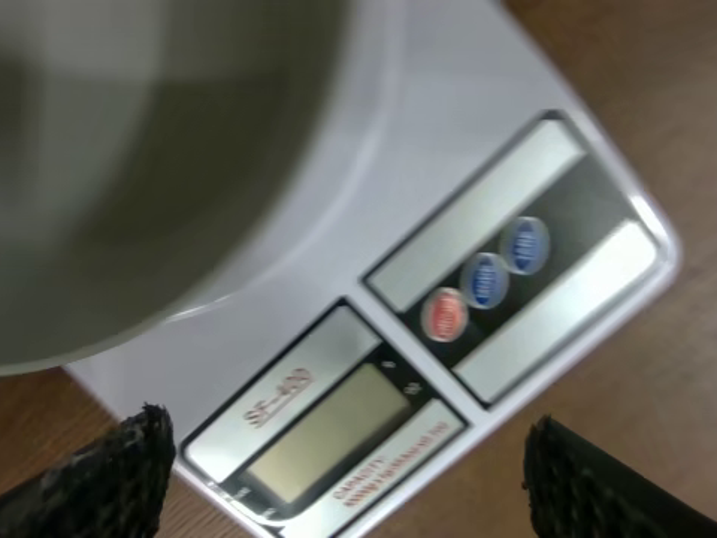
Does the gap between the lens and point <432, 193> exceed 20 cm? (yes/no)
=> no
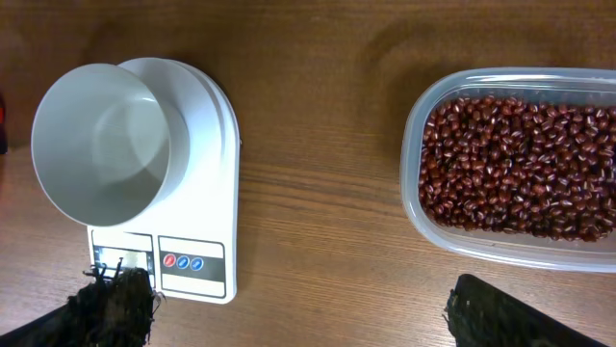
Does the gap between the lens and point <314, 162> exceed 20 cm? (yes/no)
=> yes
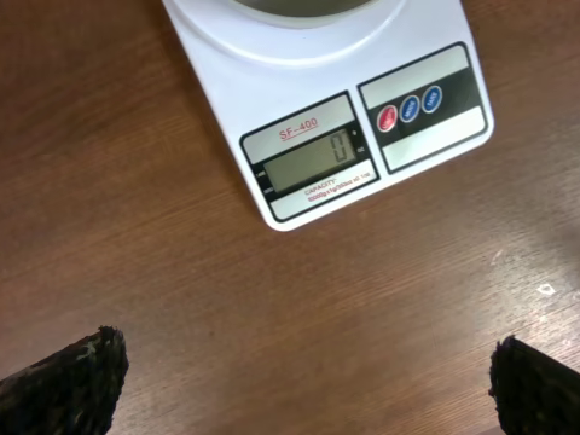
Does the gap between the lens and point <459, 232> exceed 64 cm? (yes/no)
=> no
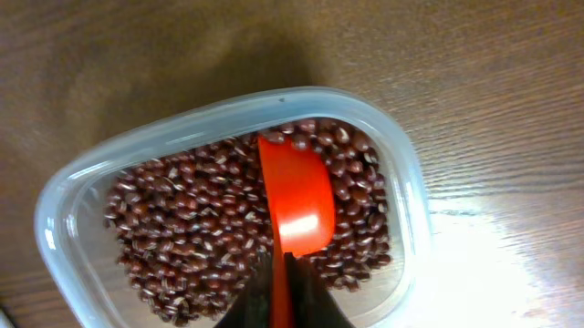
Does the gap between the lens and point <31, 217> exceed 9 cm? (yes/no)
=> yes
